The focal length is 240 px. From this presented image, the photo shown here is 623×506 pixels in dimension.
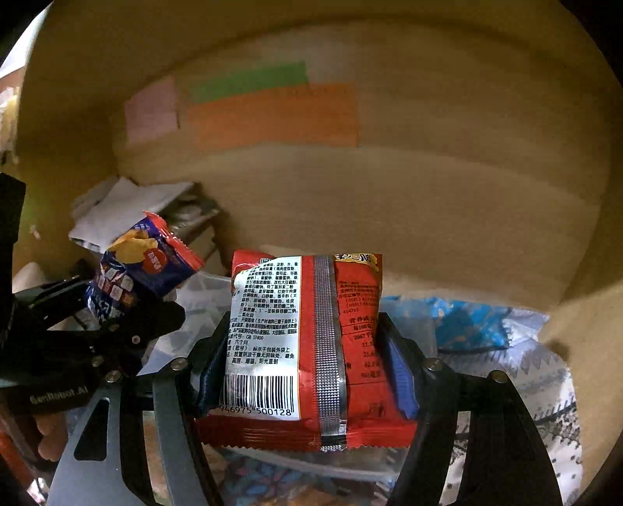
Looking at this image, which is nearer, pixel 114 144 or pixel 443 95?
pixel 443 95

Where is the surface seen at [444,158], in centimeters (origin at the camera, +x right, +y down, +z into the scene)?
(12.9, -9.2, 18.0)

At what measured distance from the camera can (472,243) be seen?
0.21 metres

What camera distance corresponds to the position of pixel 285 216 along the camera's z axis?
0.29 meters

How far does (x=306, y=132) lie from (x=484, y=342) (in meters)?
0.32

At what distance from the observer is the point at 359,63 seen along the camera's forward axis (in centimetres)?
15.7

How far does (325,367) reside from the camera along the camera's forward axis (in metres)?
0.08

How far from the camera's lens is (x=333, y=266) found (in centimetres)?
11.9

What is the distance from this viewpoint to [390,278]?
27.9 centimetres

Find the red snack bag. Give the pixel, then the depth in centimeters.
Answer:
(308, 343), 8.6 centimeters

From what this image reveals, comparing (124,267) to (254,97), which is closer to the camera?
(124,267)

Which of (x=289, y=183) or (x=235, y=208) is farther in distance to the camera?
(x=235, y=208)

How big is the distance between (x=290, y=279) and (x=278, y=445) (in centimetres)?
7.4

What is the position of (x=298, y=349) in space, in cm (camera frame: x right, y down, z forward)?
(-0.2, 3.4, 8.4)

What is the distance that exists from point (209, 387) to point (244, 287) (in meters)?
0.06

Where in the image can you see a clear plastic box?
[312, 459]

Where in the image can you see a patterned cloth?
(545, 374)

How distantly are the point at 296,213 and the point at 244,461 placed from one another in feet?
0.88

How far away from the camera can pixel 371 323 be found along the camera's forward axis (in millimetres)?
94

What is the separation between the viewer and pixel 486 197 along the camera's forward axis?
0.18m

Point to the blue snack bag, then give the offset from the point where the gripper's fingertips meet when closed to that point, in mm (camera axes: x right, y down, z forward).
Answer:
(132, 269), offset (-98, -30, -18)
